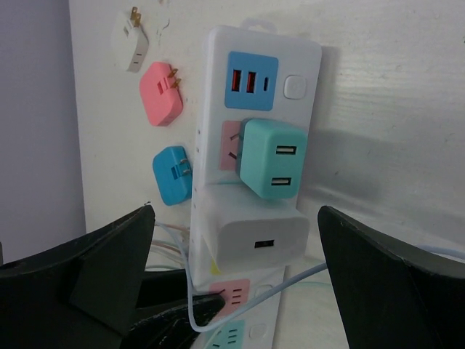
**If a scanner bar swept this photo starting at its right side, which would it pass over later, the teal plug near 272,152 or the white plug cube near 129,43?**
The white plug cube

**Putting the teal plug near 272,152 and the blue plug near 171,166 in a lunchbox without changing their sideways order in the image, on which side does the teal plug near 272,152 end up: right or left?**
Right

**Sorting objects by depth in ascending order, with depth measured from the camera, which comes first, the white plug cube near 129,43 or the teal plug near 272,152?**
The teal plug

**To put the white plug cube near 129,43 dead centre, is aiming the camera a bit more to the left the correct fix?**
Yes

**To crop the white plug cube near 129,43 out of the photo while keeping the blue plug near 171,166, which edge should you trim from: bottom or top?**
Top

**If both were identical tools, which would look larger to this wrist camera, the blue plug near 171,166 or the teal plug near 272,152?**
The teal plug

